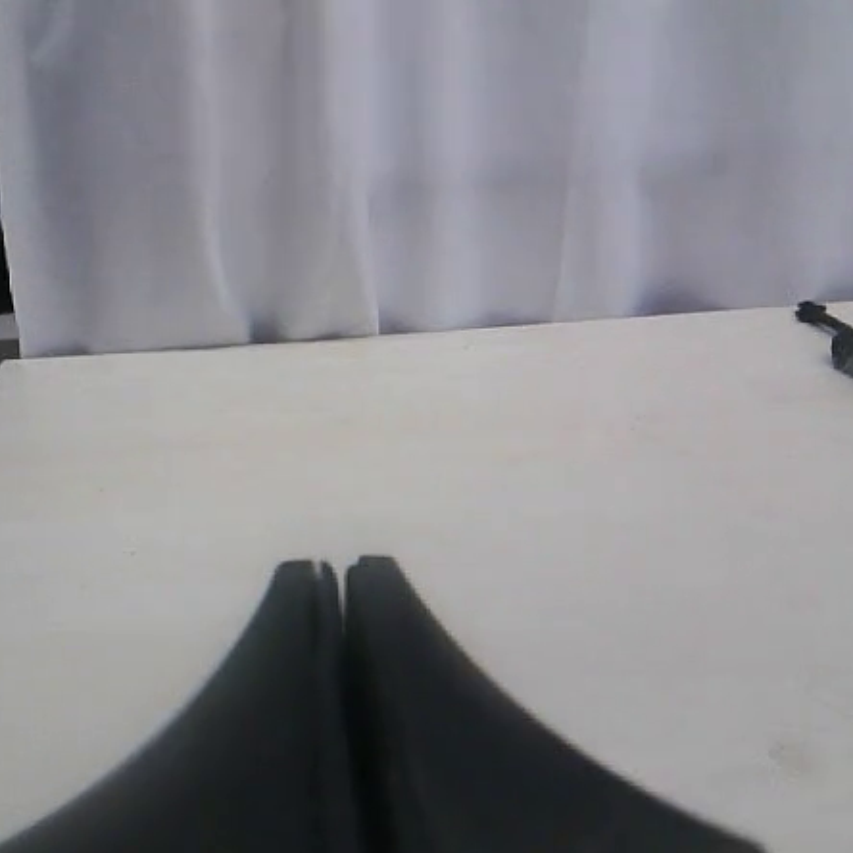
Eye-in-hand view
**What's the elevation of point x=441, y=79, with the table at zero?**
Roughly 18.2 cm.

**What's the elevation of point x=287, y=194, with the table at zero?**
Roughly 11.3 cm.

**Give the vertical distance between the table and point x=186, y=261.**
Roughly 7.1 cm.

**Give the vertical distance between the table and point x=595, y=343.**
Roughly 0.0 cm.

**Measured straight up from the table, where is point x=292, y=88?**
Roughly 18.2 cm.

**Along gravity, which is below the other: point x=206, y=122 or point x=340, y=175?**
Point x=340, y=175.

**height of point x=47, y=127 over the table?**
Roughly 16.7 cm.

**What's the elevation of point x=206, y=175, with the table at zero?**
Roughly 13.2 cm.

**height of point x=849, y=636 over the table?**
Roughly 0.0 cm.

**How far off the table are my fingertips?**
Roughly 21.5 cm.

